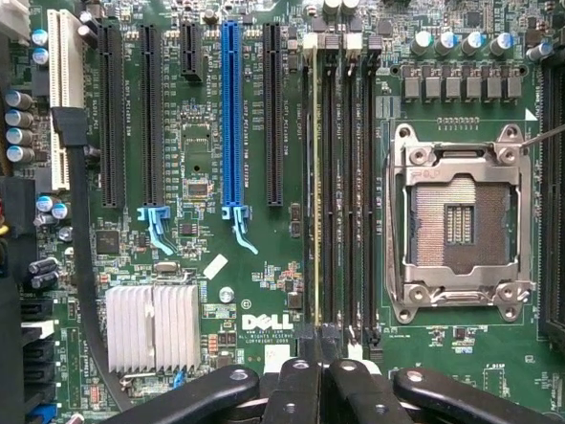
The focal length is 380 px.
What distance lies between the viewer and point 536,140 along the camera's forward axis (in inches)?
6.96

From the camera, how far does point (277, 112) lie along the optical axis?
0.189 metres

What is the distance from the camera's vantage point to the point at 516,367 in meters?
0.196

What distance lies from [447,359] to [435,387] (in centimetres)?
11.9

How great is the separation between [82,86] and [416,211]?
18.0 cm

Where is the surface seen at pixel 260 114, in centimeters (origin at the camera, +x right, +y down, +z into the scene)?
(-1.1, -5.0, 19.2)

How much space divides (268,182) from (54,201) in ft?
0.352

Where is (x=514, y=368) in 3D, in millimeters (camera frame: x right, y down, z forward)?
(123, 83, 196)

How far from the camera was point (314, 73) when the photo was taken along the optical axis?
0.162m

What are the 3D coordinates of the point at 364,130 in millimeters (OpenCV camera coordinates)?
(41, -41, 189)

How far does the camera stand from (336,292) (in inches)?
7.54

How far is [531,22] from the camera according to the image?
0.189 m

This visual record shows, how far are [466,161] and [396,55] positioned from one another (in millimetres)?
65

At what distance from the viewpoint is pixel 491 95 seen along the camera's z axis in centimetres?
18.4

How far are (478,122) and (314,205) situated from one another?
96mm

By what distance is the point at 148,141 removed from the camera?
18.9 centimetres

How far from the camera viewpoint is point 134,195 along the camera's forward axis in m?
0.195

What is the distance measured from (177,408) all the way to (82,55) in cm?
18.0
